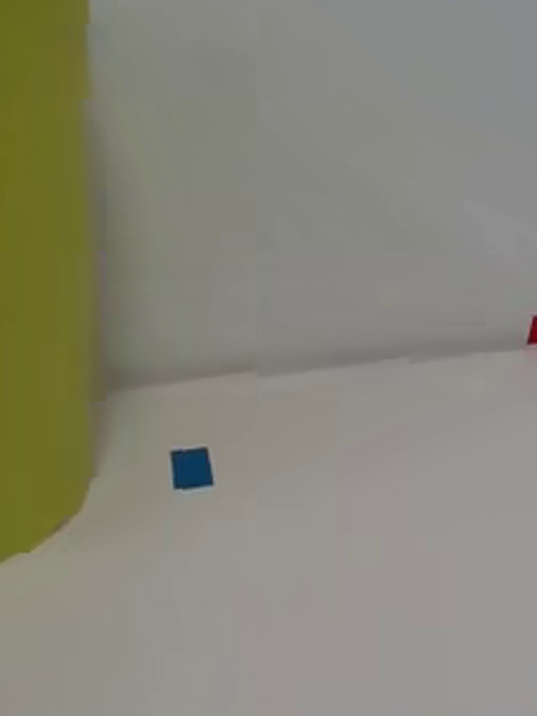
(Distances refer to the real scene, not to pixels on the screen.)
The spot at (240, 206) lies at a distance from the spot at (289, 296) of about 2.4 inches.
The camera is separated from the spot at (240, 473) by 17.3 inches.
The z-distance from the camera to the spot at (188, 466) is 17.6 inches.
From the lens, the spot at (102, 126) is about 18.6 inches away.
